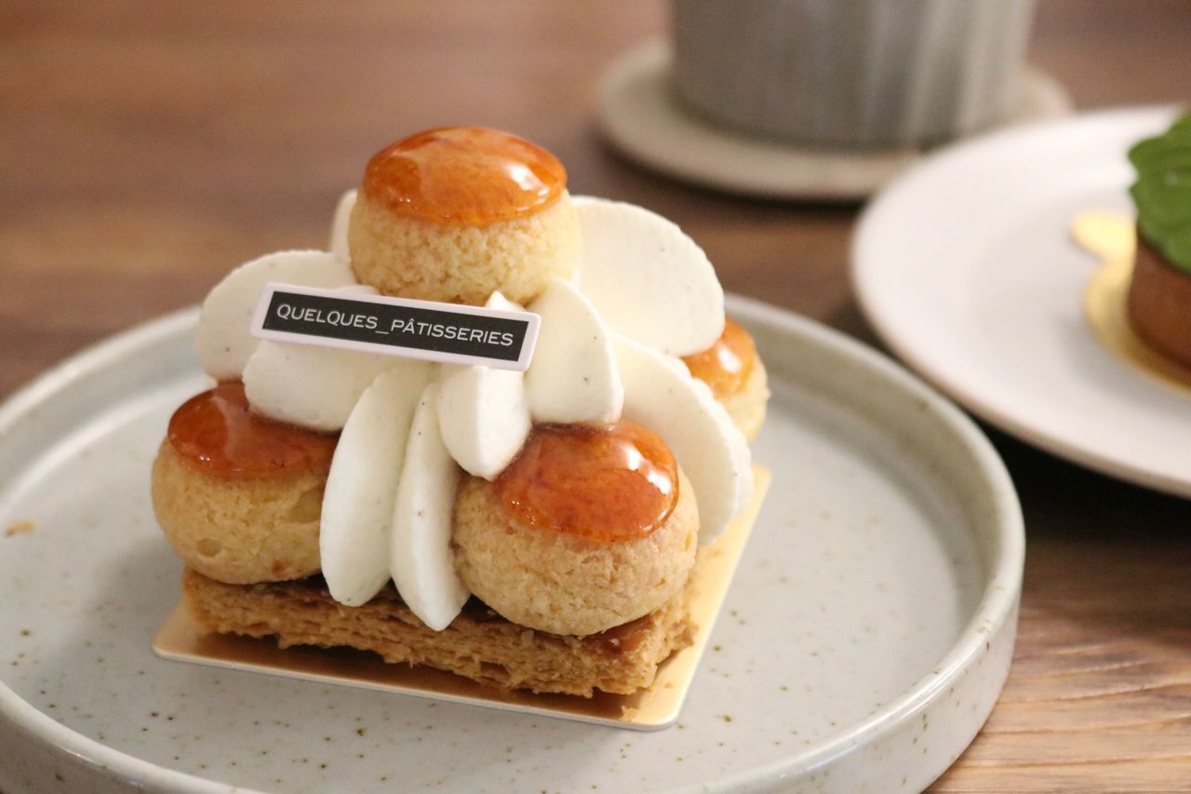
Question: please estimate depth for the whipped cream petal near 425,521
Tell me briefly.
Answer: Relative to the camera, the whipped cream petal near 425,521 sits at a depth of 29.1cm.

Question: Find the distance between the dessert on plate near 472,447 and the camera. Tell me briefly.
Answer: From where the picture was taken, the dessert on plate near 472,447 is about 28.8cm away.

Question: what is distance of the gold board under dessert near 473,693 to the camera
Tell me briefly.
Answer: Along the camera's viewing axis, the gold board under dessert near 473,693 is 30.1cm out.

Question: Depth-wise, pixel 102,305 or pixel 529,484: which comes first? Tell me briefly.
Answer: Of pixel 102,305 and pixel 529,484, the shallower in depth is pixel 529,484.

